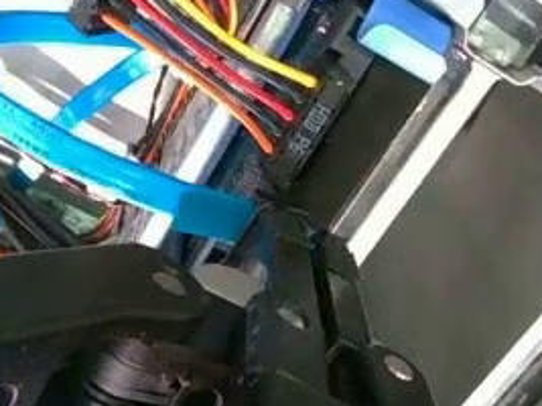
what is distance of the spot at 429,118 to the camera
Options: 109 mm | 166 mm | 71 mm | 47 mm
166 mm

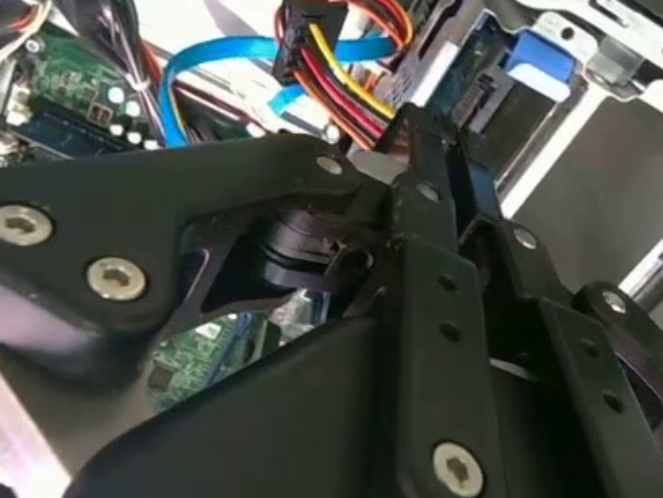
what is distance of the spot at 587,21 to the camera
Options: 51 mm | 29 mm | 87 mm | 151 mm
151 mm

